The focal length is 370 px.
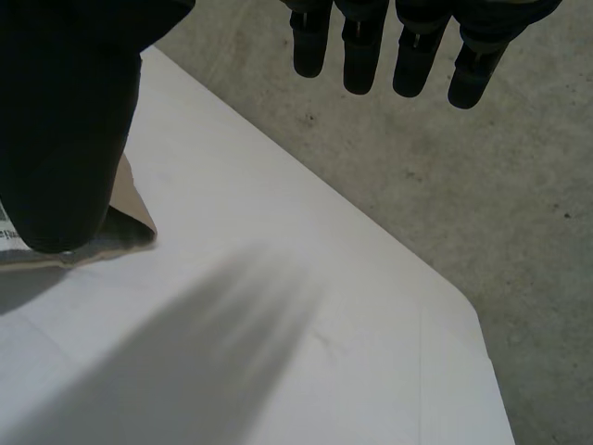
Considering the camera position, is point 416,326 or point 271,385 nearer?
point 271,385

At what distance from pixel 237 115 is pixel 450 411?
0.573 metres

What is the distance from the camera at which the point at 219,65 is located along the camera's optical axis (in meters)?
0.689

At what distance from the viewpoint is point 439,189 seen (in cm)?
63.4

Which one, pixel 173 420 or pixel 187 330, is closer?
pixel 173 420

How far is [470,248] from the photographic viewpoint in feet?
2.128

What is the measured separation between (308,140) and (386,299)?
1.122 ft

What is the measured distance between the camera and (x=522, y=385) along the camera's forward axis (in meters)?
0.695

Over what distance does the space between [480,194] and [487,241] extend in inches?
3.42

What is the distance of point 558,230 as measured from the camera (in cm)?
59.5

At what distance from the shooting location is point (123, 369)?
20.3cm

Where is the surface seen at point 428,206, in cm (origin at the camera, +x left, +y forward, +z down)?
(-24.0, 64.8, -2.3)

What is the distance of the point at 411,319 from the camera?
1.537 ft

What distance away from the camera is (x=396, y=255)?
2.015ft

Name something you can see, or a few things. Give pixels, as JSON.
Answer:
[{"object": "tan cloth", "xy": [131, 218]}]

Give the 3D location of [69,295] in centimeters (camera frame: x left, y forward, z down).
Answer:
(13.3, 21.6, 4.5)

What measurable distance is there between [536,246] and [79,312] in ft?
2.197

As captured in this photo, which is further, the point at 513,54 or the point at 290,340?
the point at 513,54
